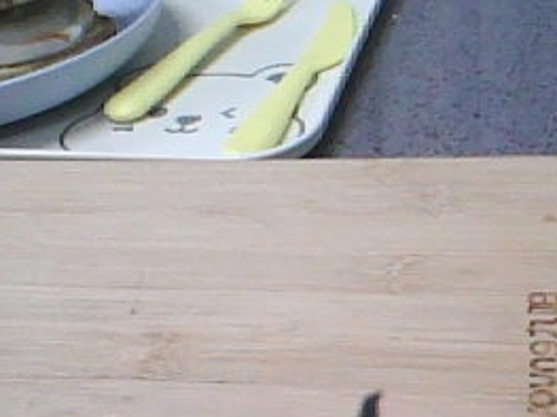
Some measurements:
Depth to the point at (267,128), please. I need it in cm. Around 46.1 centimeters.
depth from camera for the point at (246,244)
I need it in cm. Looks like 37.3 centimeters.
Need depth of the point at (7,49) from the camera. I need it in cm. About 48.9 centimeters.
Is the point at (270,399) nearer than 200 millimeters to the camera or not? Nope.
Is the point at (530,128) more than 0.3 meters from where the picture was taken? Yep.
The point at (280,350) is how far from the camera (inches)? About 12.7 inches.
